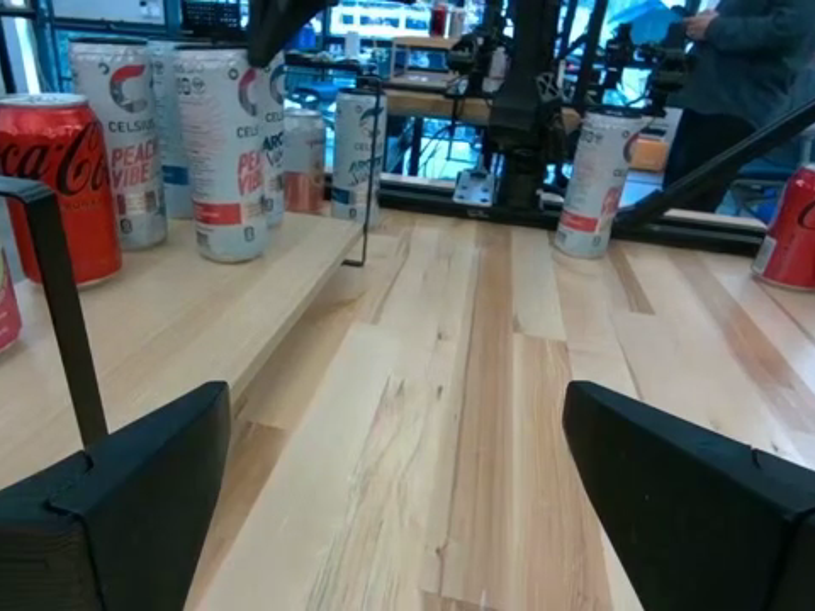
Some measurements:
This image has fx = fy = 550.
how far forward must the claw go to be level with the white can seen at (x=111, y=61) 0.32 m
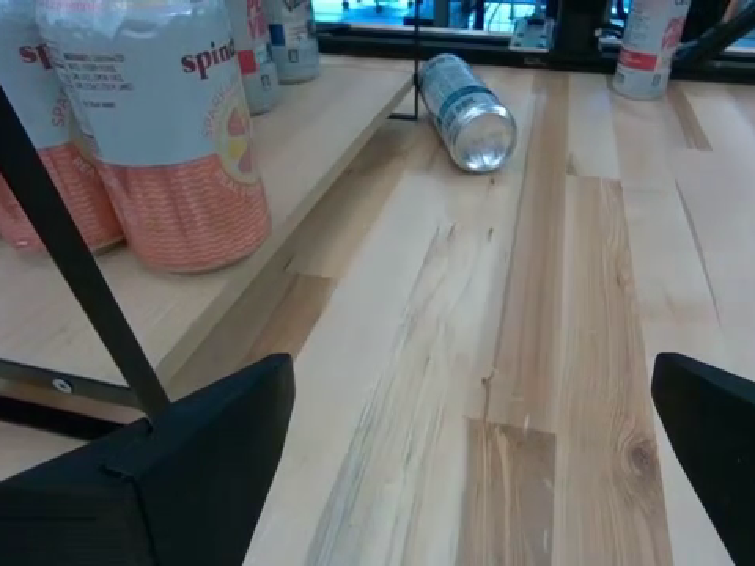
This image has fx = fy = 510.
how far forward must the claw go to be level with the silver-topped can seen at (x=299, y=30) 0.39 m
